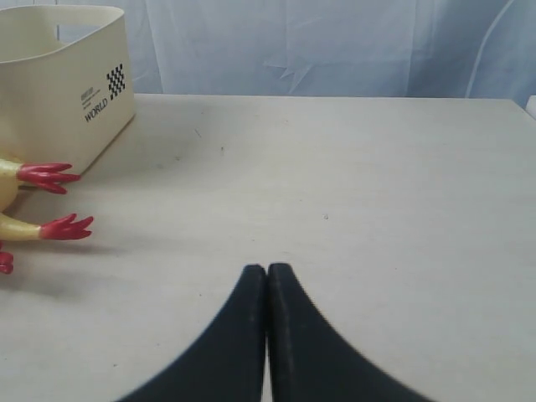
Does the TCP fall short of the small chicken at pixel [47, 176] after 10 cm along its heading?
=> Yes.
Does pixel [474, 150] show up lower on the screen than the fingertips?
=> No.
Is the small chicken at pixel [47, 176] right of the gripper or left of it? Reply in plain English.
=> To line up with the small chicken at pixel [47, 176], the gripper must shift left.
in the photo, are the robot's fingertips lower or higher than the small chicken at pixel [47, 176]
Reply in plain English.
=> The robot's fingertips are lower in the photo.
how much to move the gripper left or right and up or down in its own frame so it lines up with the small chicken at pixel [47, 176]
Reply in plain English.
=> Aligning the claw with the small chicken at pixel [47, 176] in the gripper's own frame takes 17.9 cm to the left and 4.0 cm down.
